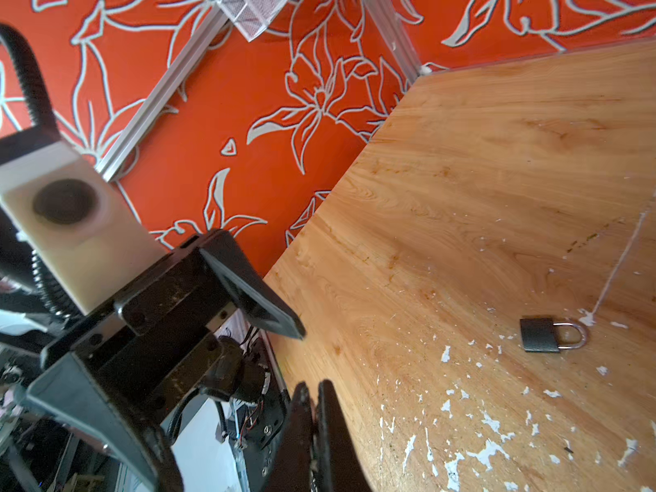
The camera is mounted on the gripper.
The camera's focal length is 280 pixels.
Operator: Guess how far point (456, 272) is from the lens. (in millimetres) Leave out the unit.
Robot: 398
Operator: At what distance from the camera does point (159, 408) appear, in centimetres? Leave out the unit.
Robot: 15.3
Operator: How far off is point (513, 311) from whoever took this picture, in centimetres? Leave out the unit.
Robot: 33.0
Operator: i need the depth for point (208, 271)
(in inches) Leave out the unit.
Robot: 6.8
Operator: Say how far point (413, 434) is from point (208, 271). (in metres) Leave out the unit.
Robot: 0.304
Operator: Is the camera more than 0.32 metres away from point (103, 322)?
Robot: No.
